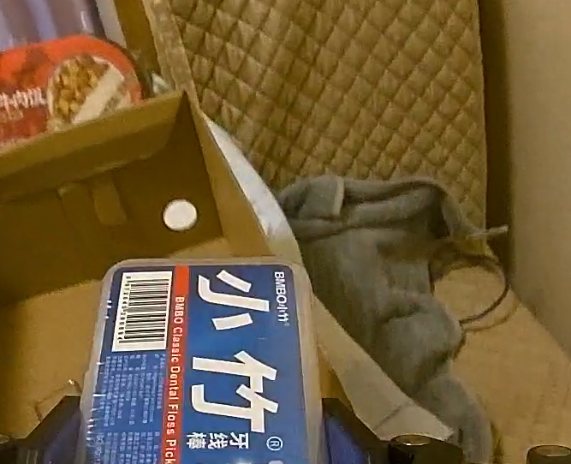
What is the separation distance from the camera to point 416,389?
743 mm

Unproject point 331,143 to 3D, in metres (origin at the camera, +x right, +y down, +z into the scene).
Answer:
(0.059, -0.110, 0.799)

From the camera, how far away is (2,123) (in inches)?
25.56

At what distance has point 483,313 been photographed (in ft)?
2.72

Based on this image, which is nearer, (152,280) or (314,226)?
(152,280)

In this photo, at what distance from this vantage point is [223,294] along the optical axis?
0.457 ft

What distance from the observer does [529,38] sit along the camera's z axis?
799 millimetres

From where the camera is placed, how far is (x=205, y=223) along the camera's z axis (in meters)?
0.49

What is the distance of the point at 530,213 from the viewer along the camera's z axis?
3.072 feet

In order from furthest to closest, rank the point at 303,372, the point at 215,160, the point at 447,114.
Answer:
the point at 447,114, the point at 215,160, the point at 303,372

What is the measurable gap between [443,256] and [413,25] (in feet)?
1.06

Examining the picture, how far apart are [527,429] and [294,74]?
497mm

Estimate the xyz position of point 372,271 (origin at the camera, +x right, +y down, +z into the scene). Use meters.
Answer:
(0.111, 0.049, 0.806)

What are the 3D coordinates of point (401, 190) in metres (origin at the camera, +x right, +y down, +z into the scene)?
(0.151, -0.054, 0.828)

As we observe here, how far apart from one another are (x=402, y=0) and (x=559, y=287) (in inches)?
18.82

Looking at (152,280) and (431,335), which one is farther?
(431,335)

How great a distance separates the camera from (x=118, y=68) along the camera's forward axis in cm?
60.5

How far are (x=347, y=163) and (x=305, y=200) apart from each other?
0.08m

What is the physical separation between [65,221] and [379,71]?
0.47 meters

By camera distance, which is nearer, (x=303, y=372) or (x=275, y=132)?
(x=303, y=372)

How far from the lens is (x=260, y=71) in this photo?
73.4cm

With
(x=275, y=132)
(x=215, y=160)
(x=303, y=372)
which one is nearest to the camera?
(x=303, y=372)
